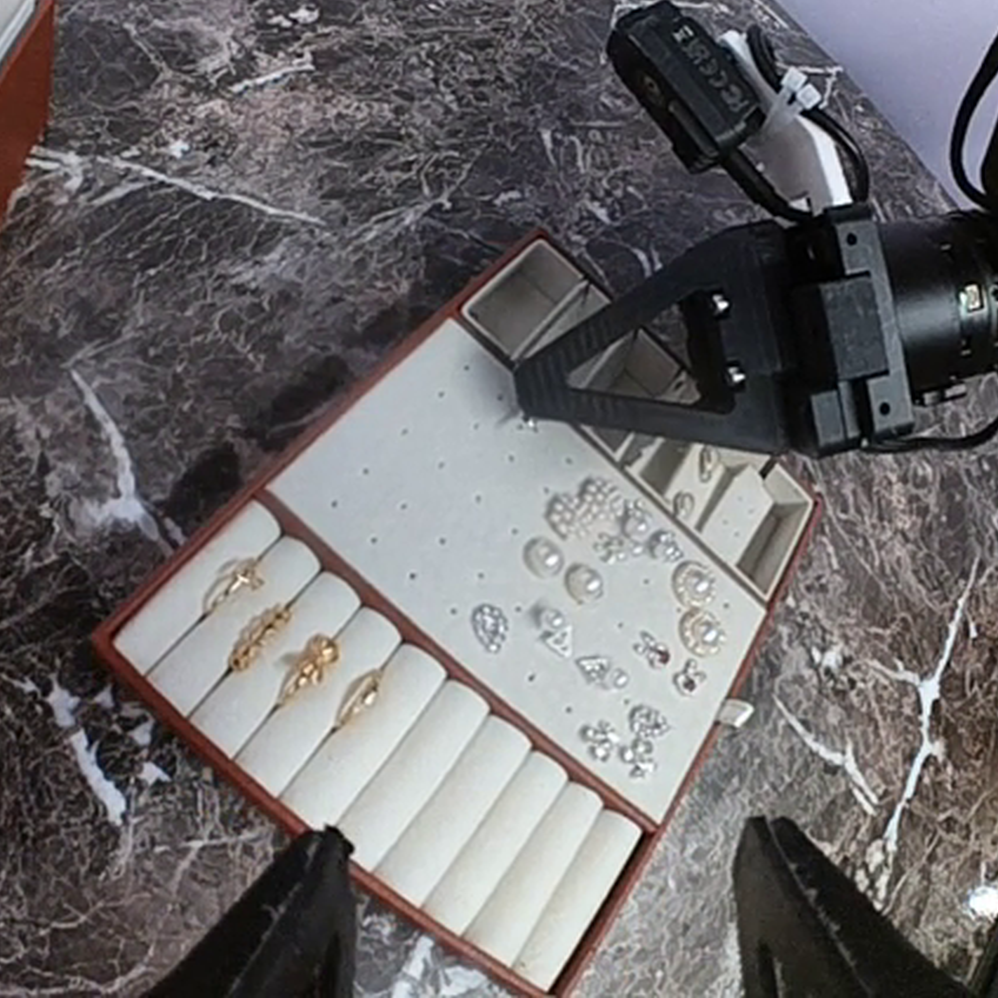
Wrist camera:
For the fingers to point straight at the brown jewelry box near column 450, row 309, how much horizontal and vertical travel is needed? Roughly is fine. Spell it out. left by three centimetres, up by two centimetres
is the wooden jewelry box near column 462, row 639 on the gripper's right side no
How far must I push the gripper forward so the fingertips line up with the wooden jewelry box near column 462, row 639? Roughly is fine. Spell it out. eleven centimetres
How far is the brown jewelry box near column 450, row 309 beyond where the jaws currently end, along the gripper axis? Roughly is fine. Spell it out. nineteen centimetres
